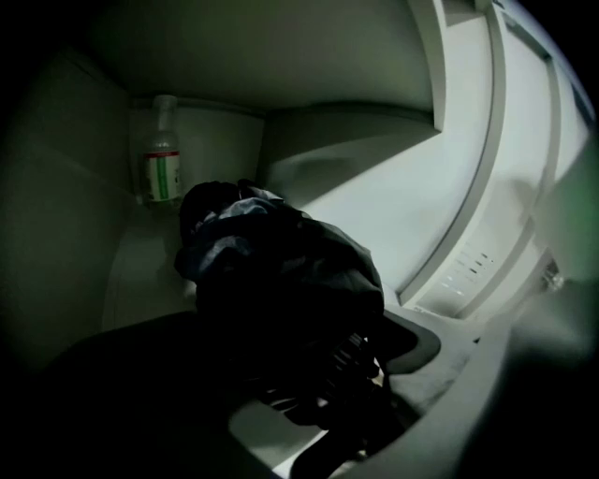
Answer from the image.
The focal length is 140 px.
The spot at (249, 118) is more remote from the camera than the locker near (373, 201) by 3.1 inches.
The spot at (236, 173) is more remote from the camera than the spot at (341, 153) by 4.8 inches.
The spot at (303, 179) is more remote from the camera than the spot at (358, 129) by 3.5 inches.
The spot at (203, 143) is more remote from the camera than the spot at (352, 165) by 1.7 inches.
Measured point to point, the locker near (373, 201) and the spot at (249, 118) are 12.3 inches apart.
